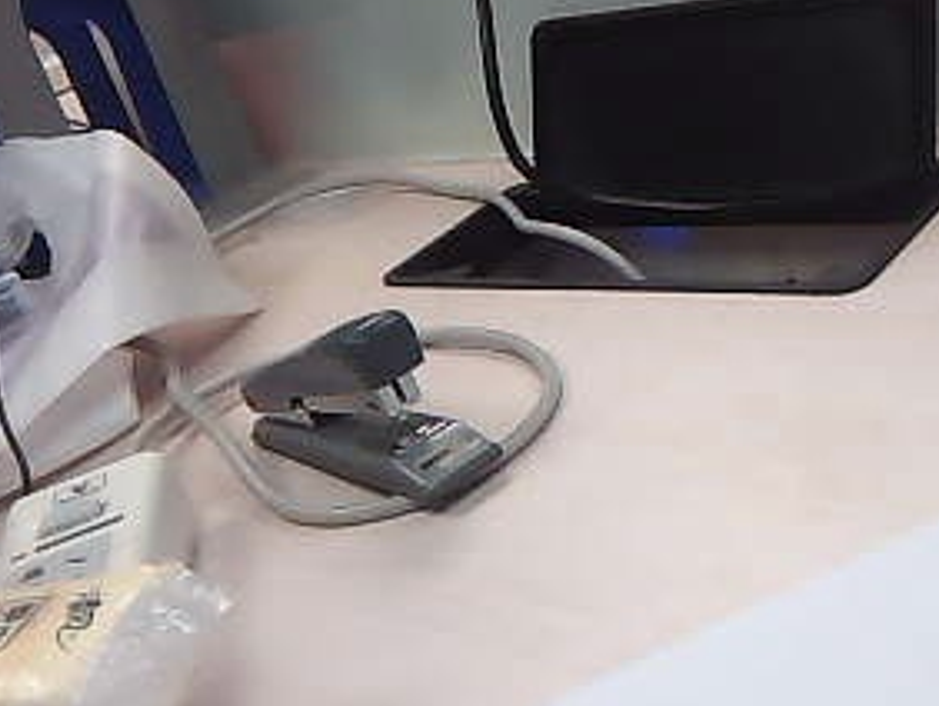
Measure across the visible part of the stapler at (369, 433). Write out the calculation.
Actual size ≈ 7.0 cm
Endpoints: (306, 346), (421, 505)
Apparent size = √((421 − 306)² + (505 − 346)²) = 196 px
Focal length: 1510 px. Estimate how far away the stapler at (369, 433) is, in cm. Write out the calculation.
Depth = focal length × actual size / apparent size = 1510 × 7.0 / 196 = 53.9 cm
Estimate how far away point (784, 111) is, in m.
0.67
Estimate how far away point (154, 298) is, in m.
0.67
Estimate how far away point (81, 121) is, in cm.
88.5
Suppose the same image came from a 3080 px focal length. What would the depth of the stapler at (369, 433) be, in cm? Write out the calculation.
Depth = focal length × actual size / apparent size = 3080 × 7.0 / 196 = 110.0 cm
